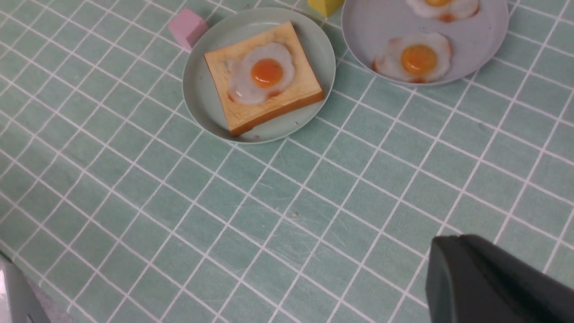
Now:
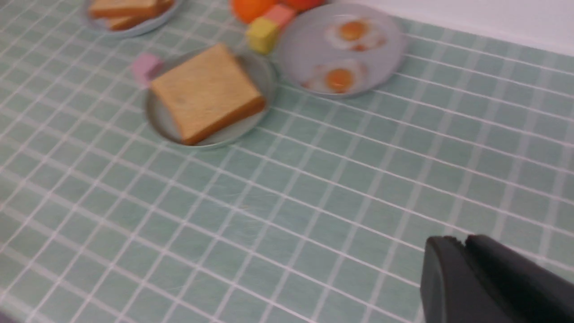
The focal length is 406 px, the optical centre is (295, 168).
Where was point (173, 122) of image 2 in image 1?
[218, 100]
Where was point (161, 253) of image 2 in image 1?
[202, 256]
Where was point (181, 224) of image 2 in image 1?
[224, 226]
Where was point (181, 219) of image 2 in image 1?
[224, 220]
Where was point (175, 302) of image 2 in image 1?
[214, 316]
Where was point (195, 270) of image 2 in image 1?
[237, 283]
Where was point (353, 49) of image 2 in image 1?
[439, 19]
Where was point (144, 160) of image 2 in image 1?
[184, 143]
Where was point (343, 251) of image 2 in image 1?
[403, 287]
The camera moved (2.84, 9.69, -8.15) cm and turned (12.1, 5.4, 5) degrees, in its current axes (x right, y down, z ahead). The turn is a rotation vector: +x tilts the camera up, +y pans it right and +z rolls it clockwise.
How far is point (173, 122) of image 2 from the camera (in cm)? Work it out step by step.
In image 1: (218, 100)
Lens distortion: small
With the camera's turn undone = (218, 100) rotated by (-12.1, -5.4, -5) degrees = (177, 194)
Disparity in y = 194 - 122 = 72 px
Pixels from centre = 194 - 168 = 26 px
Depth = (focal length * move down - pixels from centre * move ahead) / disparity = (406 * 9.69 - 26 * (-8.15)) / 72 = (3934.14 - (-211.9)) / 72 = 4146.04 / 72 = 57.6 cm
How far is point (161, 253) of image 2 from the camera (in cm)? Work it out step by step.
In image 1: (202, 256)
Lens distortion: small
With the camera's turn undone = (202, 256) rotated by (-12.1, -5.4, -5) degrees = (165, 366)
Disparity in y = 366 - 253 = 113 px
Pixels from centre = 366 - 168 = 198 px
Depth = (focal length * move down - pixels from centre * move ahead) / disparity = (406 * 9.69 - 198 * (-8.15)) / 113 = (3934.14 - (-1613.7)) / 113 = 5547.84 / 113 = 49.1 cm
